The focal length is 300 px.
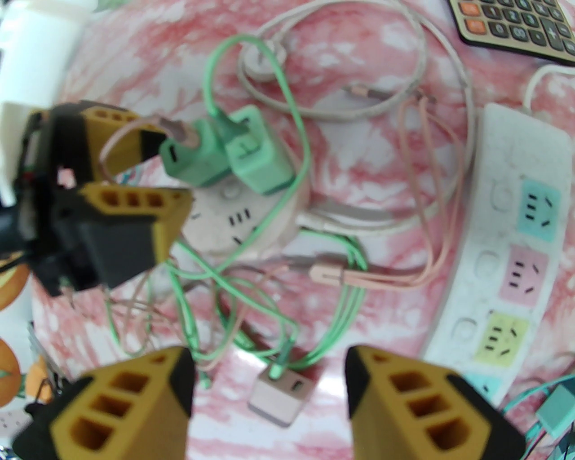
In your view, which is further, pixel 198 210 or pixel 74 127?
pixel 198 210

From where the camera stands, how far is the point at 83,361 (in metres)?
0.362

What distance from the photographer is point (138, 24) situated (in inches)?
13.67

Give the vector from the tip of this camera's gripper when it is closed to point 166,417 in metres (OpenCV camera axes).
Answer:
(-0.030, 0.005, -0.027)

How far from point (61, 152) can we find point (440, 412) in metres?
0.218

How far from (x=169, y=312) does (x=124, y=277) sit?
0.480ft

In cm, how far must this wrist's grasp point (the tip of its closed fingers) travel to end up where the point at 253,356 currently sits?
15.8

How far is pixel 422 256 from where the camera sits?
0.599 feet

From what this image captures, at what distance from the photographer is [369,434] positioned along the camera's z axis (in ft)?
0.201

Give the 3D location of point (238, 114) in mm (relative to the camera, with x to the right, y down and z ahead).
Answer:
(-17, -59, 164)

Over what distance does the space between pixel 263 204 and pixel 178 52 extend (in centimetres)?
23.4

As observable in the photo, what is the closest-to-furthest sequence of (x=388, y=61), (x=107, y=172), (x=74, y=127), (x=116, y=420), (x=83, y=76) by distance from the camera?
(x=116, y=420) < (x=74, y=127) < (x=107, y=172) < (x=388, y=61) < (x=83, y=76)

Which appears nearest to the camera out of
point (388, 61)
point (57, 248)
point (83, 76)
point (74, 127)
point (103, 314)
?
point (57, 248)

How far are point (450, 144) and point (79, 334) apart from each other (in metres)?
0.516

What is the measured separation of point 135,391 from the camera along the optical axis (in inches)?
2.79

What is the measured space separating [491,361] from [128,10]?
639 mm

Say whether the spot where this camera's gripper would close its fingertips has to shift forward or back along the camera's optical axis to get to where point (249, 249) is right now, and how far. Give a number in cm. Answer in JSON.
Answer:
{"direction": "forward", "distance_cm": 10.2}

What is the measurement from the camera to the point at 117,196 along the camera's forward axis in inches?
5.00

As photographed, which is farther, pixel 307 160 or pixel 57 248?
pixel 307 160

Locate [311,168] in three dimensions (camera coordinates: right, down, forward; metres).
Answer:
(0.031, -0.037, 0.221)

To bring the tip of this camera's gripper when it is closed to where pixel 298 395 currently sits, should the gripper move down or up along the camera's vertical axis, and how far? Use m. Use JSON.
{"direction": "down", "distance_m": 0.076}

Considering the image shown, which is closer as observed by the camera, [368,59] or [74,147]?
[74,147]

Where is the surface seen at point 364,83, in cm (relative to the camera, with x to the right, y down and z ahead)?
(7.3, -10.4, 20.5)

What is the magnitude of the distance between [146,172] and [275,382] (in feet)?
0.786

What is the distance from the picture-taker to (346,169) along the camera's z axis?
210mm

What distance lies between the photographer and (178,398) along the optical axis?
0.073 meters

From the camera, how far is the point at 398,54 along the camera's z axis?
19.3 cm
